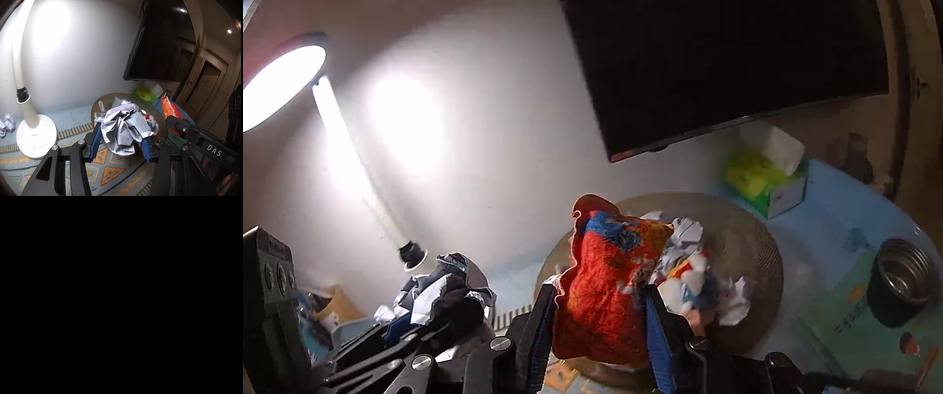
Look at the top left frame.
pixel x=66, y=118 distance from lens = 290 millimetres.
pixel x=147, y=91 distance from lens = 537 millimetres.
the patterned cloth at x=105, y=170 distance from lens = 191 millimetres.
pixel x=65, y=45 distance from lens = 202 millimetres.
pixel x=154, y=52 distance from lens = 307 millimetres.
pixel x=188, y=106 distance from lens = 2511 millimetres.
